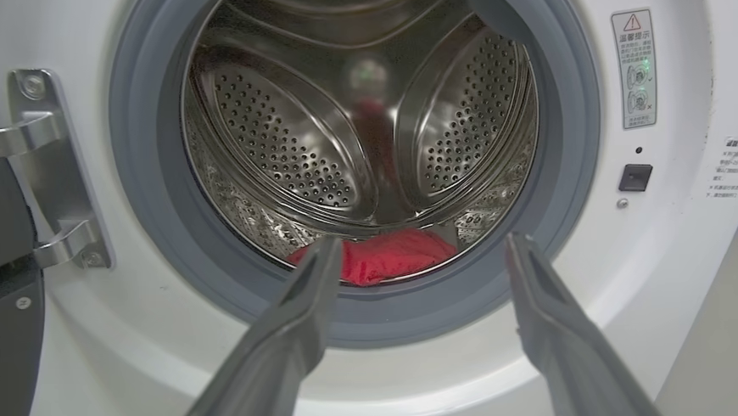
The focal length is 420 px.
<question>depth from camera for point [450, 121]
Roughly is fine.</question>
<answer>About 688 mm</answer>
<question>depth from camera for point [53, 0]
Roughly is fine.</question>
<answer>About 265 mm</answer>
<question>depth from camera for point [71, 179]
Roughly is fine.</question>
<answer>About 309 mm</answer>
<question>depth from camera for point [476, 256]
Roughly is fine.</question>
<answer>About 403 mm</answer>
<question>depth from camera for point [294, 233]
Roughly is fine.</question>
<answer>About 723 mm</answer>
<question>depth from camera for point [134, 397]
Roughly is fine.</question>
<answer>About 382 mm</answer>
